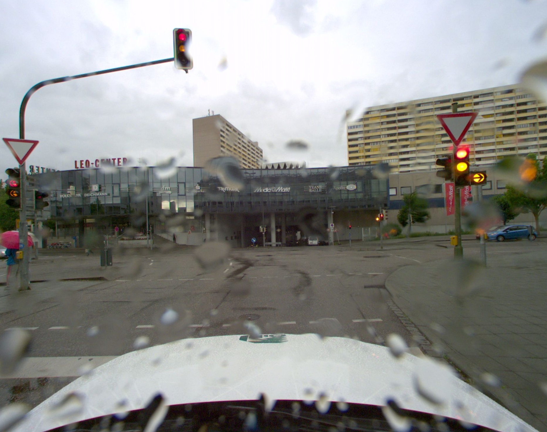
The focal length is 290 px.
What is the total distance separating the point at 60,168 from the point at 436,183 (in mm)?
55485

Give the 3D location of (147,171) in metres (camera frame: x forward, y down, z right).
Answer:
(42.02, -6.60, -18.91)

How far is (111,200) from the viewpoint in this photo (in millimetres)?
41038

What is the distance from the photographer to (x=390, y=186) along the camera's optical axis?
53.4 metres

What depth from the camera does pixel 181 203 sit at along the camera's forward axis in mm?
42860

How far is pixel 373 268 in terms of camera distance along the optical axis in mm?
10640

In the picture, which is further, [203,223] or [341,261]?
[203,223]

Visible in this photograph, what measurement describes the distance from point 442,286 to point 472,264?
4.89m

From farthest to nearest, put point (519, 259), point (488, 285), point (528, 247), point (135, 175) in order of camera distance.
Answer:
point (135, 175) > point (528, 247) > point (519, 259) > point (488, 285)

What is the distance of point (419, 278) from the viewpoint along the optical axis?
8371 mm

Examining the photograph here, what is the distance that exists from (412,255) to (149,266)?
1407 cm

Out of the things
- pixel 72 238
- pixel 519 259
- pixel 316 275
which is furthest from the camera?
pixel 72 238

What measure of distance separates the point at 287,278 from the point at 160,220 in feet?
140

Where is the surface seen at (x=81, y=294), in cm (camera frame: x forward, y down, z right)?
(699, 198, -492)

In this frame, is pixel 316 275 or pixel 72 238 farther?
pixel 72 238

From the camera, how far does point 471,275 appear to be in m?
8.56

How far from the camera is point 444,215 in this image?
2003 inches

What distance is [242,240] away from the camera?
196 ft

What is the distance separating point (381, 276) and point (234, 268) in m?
5.92

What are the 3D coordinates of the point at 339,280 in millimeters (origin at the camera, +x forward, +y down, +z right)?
(8566, 1894, 1964)

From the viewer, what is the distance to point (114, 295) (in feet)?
22.4

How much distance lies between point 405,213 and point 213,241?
106 ft
